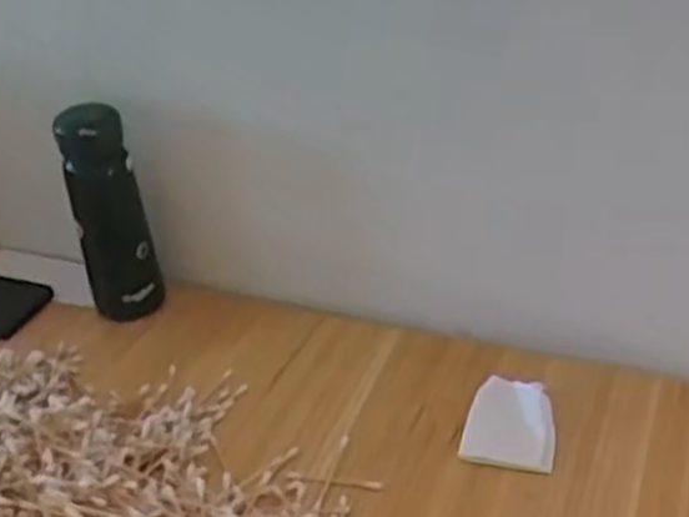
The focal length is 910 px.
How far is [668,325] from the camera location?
0.66 m

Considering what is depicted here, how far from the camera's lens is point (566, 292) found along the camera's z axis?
682 millimetres

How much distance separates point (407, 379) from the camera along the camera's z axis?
0.68 metres

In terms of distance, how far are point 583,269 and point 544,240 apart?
1.59 inches

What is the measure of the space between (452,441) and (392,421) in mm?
47

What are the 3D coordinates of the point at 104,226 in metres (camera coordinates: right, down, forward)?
(-0.203, -0.027, 0.774)

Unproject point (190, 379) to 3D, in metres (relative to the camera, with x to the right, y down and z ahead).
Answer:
(-0.138, 0.108, 0.819)

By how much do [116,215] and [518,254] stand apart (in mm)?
340

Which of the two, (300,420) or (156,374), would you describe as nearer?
(300,420)

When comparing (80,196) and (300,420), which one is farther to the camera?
(80,196)

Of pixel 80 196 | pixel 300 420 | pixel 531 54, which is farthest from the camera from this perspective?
pixel 80 196

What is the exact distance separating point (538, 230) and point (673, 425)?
164mm

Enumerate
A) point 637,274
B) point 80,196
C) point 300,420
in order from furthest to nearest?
point 80,196, point 300,420, point 637,274

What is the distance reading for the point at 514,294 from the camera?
0.71 meters

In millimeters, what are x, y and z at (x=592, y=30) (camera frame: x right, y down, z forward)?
(109, -100, 398)

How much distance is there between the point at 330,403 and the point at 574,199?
247mm

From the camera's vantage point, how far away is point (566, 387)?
67.1cm

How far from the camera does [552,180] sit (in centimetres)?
56.3

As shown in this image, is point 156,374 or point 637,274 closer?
point 637,274

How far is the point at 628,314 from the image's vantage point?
673 mm

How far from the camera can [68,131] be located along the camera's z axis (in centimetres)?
73.4

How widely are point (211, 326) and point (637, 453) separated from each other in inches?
14.95

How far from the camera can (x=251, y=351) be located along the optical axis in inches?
31.52
